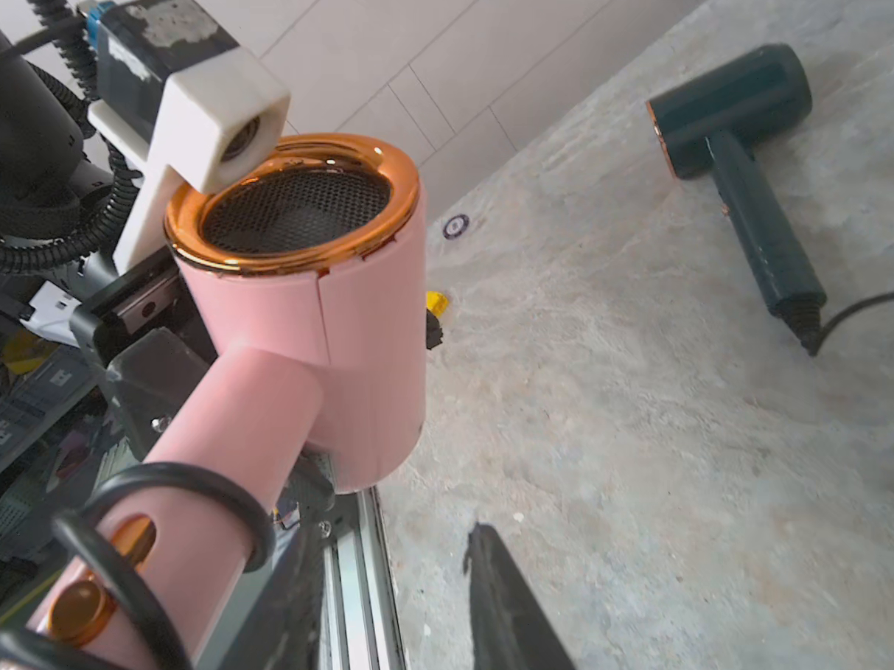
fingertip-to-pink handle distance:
0.057 metres
